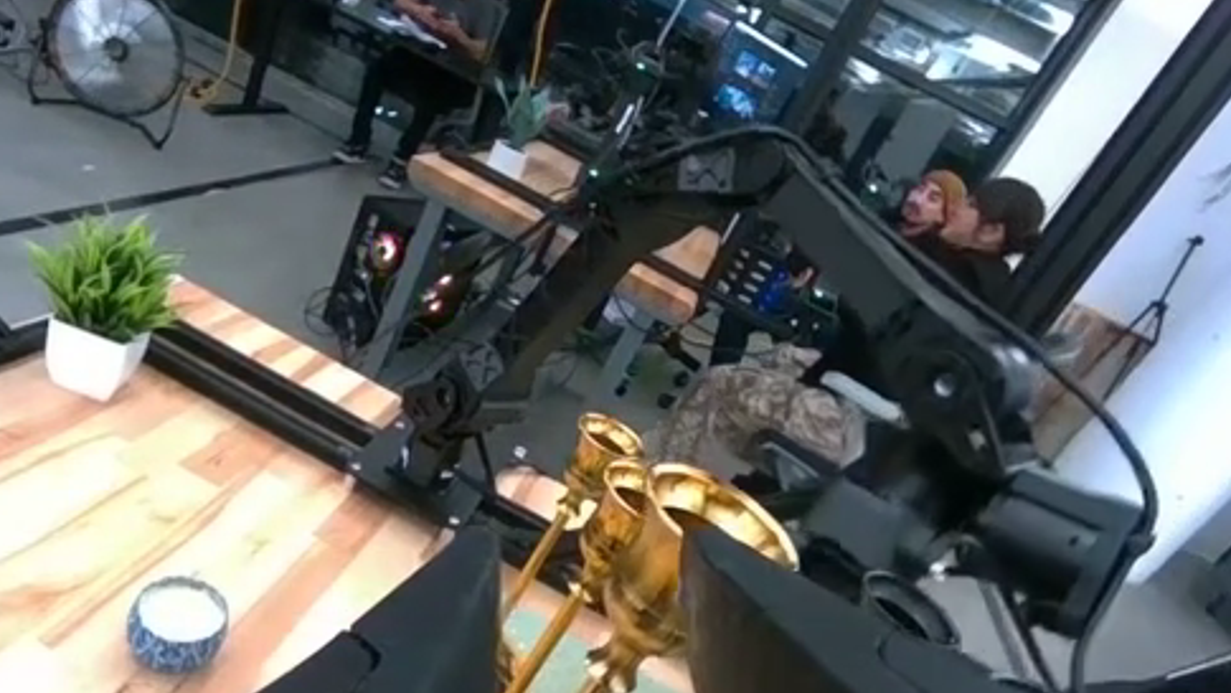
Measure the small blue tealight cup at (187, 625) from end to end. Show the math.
Real span: about 6.3 cm
Endpoints: (128, 625), (227, 625)
Span in pixels = 227 - 128 = 99 px
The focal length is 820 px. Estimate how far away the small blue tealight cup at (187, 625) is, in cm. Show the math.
Depth = focal length * real span / span in pixels = 820 * 6.3 / 99 = 52.2 cm
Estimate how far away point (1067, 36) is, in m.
3.875
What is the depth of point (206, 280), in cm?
311.9
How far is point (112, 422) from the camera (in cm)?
76.4
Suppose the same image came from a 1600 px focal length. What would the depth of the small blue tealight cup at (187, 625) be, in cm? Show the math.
Depth = focal length * real span / span in pixels = 1600 * 6.3 / 99 = 101.8 cm
